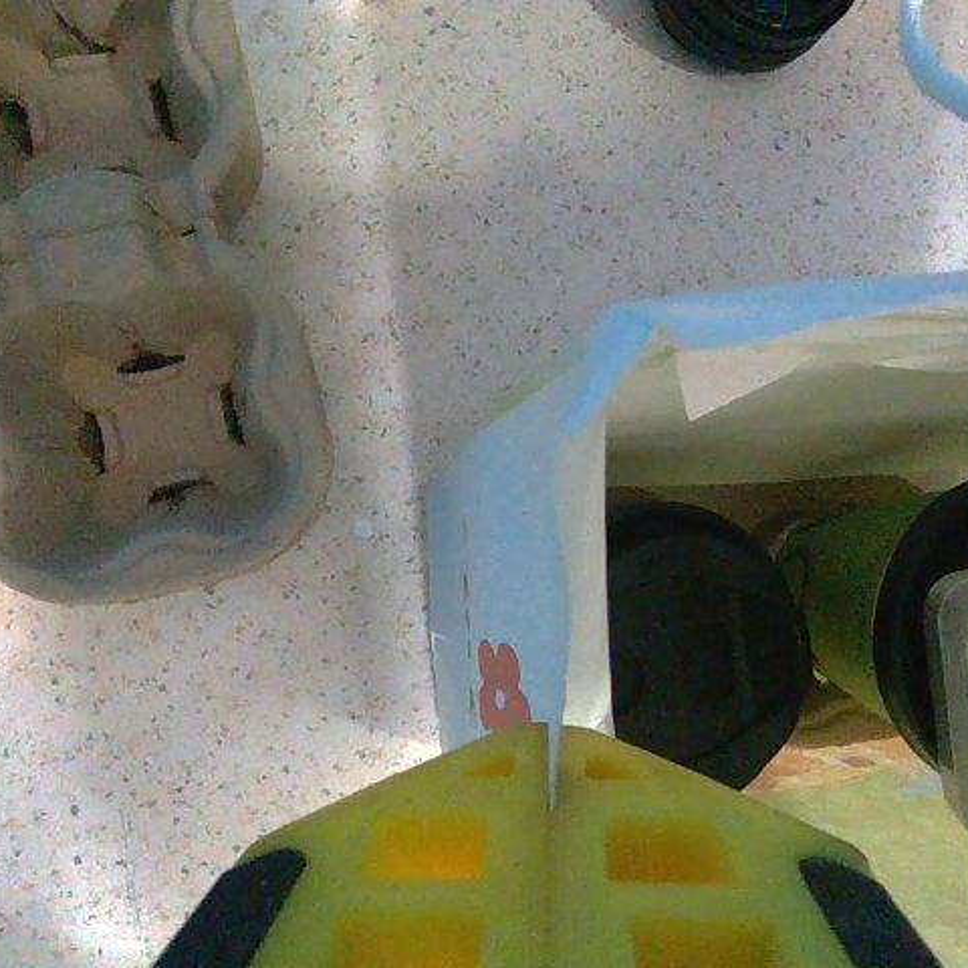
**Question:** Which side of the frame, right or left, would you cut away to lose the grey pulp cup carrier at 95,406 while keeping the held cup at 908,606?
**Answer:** left

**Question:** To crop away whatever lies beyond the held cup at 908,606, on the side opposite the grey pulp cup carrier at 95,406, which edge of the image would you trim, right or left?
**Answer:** right

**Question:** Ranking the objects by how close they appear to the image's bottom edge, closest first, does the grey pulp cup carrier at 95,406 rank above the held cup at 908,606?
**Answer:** no

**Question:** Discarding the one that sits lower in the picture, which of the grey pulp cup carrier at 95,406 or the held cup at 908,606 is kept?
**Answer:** the grey pulp cup carrier

